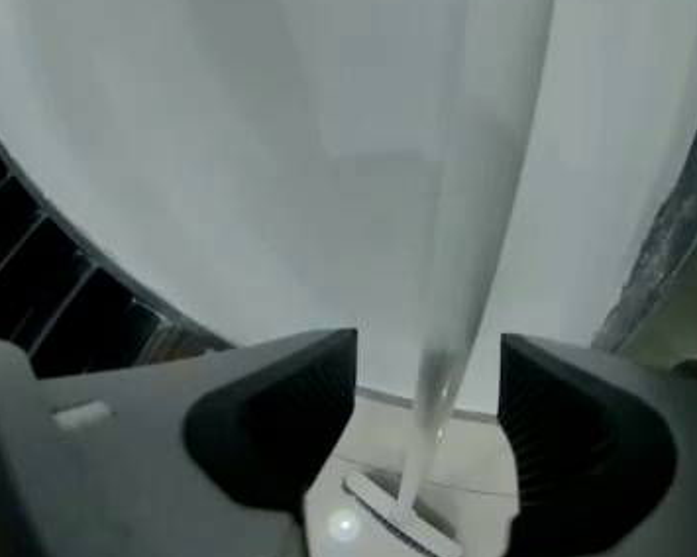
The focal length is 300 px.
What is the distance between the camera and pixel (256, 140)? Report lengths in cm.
The depth is 15.1 cm.
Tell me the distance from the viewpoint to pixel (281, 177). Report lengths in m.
The depth is 0.162 m.
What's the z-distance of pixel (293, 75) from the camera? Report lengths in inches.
I'd say 4.5 in.
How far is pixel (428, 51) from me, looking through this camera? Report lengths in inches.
It's 3.3 in away.
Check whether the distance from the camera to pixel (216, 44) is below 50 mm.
No.
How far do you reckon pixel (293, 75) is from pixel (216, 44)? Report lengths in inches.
Looks like 1.9 in.
